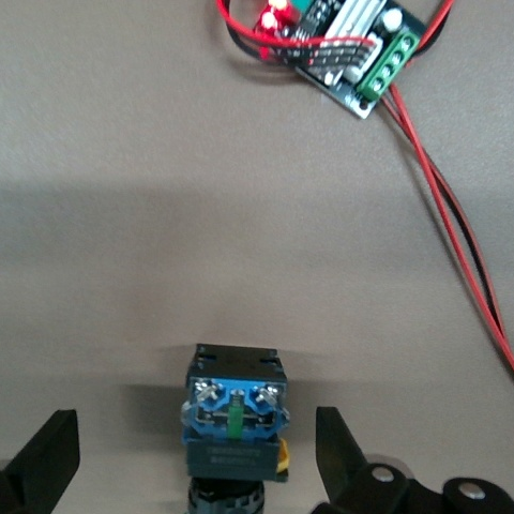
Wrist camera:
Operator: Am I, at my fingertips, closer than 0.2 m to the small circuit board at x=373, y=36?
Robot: Yes
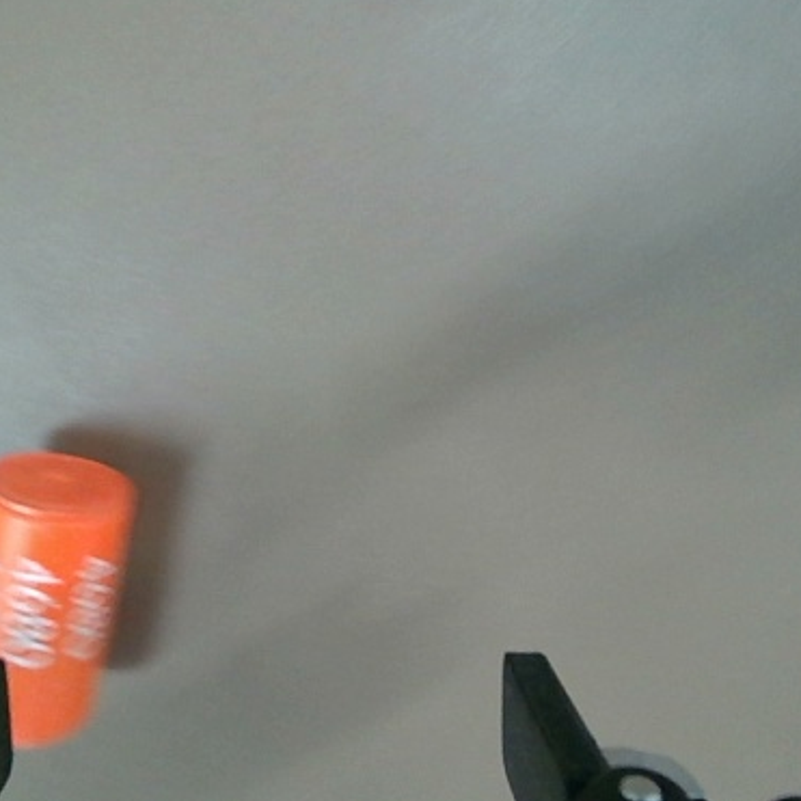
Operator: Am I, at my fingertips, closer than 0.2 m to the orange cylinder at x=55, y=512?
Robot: Yes
